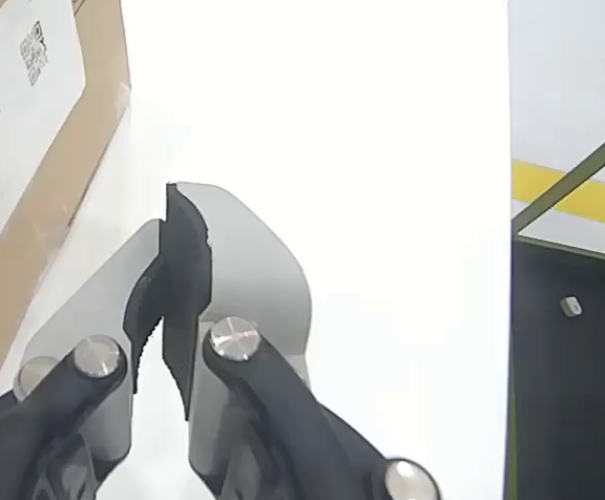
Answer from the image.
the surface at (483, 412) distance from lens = 27.0 cm
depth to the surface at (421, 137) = 33.7 cm
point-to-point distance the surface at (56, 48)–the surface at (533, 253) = 84.3 cm
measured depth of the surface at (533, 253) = 89.4 cm
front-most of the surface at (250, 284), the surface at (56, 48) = the surface at (250, 284)
